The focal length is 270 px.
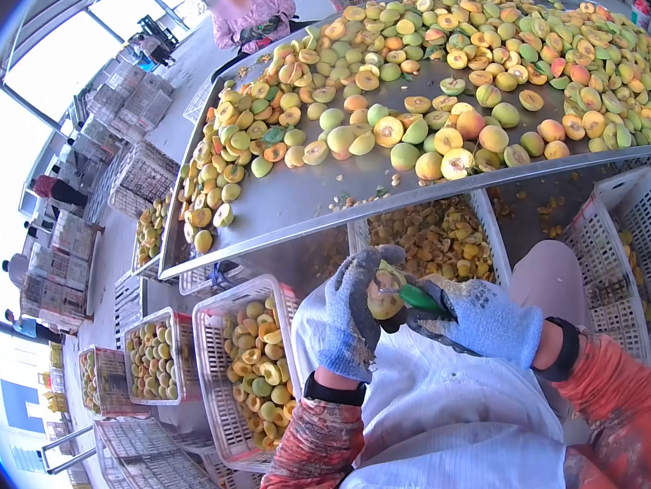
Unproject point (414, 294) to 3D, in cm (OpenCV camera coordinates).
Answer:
(8.7, 4.9, 25.1)

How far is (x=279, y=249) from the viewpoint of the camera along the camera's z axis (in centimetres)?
98.3

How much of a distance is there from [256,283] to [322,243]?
370 millimetres

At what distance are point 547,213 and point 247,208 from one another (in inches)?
38.71

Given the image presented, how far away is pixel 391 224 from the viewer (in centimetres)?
77.4

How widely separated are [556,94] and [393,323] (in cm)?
74.1

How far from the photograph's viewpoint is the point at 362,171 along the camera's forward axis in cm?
56.8

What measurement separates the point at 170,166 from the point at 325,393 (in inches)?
66.96

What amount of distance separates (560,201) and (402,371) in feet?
2.935

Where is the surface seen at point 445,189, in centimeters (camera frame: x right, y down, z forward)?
(20.1, -9.6, 41.2)

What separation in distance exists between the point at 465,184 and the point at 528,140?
21.2 centimetres

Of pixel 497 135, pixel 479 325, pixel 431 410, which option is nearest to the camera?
pixel 479 325

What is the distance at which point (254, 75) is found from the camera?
1.081 metres

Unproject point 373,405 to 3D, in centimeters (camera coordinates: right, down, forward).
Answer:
(7.2, 26.1, 37.2)

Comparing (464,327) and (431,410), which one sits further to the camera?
(431,410)

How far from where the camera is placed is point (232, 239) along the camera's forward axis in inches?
26.38

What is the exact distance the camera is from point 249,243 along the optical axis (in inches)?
21.85

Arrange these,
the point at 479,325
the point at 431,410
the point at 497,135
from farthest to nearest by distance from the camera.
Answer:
the point at 497,135
the point at 431,410
the point at 479,325

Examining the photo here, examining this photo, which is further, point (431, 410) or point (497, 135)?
point (497, 135)

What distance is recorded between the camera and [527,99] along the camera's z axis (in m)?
0.411

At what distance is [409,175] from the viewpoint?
0.510 meters

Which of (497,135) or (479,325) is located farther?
(497,135)

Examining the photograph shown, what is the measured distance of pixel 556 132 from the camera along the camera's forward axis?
36.5cm
